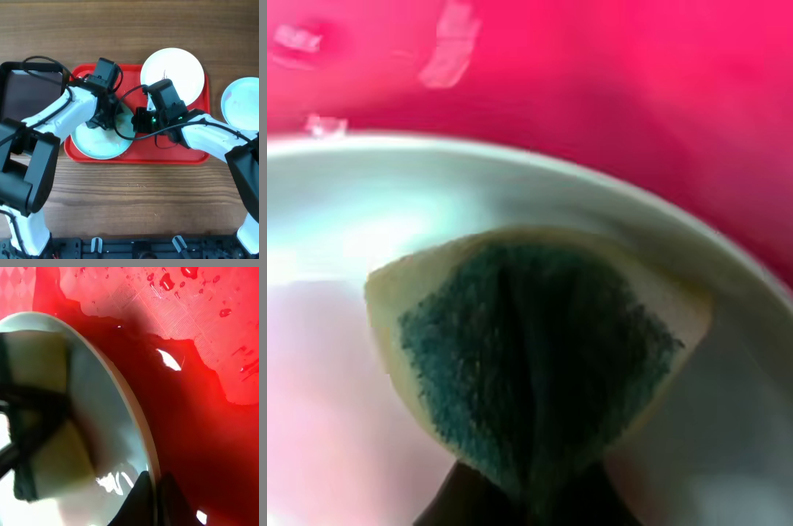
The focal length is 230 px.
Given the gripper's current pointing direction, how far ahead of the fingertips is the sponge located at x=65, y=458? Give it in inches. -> 0.8 inches
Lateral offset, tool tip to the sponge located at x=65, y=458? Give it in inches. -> 1.8 inches left
